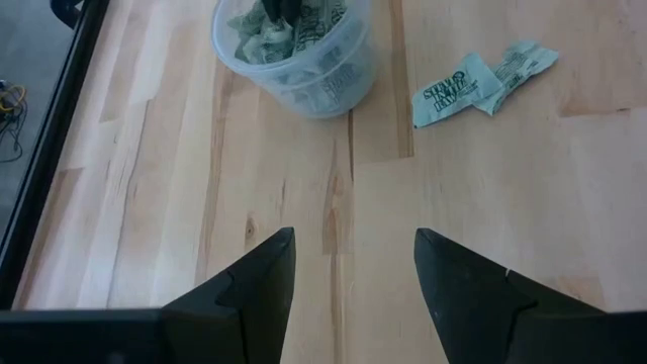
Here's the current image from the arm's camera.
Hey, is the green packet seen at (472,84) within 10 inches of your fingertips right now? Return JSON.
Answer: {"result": true}
